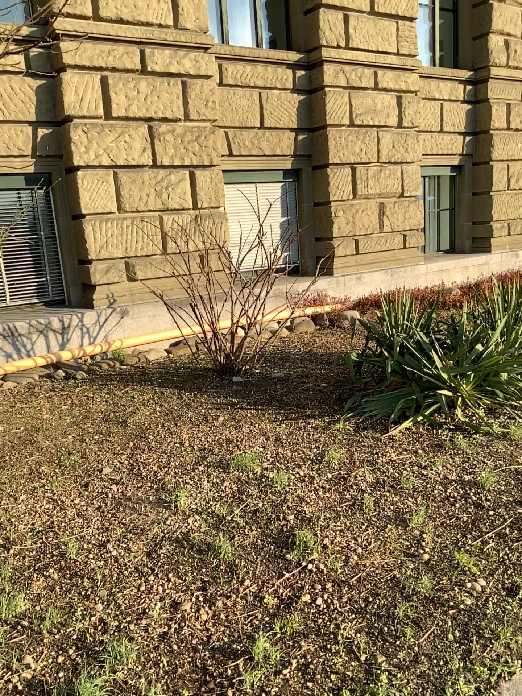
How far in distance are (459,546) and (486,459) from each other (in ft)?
2.88

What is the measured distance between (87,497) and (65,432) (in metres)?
0.96

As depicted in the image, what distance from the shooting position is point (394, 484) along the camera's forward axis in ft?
10.2

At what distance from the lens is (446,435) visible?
3.63 m

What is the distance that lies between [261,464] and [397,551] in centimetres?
108

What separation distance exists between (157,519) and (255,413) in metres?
1.50

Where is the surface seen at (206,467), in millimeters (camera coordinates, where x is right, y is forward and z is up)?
(-314, 3398, -750)

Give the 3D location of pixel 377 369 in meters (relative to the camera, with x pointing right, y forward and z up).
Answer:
(0.92, 4.50, -0.23)

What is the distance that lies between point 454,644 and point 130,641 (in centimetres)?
113

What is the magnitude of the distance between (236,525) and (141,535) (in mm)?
452

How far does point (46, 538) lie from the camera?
2701 mm

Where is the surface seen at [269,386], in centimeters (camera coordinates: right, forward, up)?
(8, 482, -38)

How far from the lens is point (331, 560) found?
2.48 meters

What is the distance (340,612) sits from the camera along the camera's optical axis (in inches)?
85.4

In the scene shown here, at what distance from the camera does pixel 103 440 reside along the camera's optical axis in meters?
3.82

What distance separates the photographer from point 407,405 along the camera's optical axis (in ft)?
13.4

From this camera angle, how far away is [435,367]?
4.18 m

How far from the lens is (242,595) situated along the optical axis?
7.50 ft
